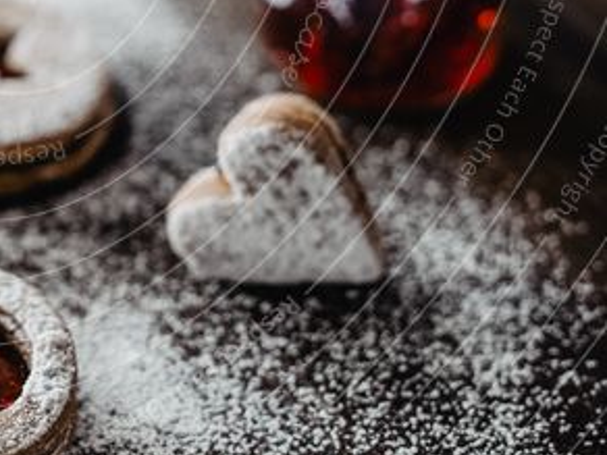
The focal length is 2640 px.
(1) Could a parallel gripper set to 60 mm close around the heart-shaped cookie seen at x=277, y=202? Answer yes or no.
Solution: Yes
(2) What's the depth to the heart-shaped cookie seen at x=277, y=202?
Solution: It's 453 mm away.
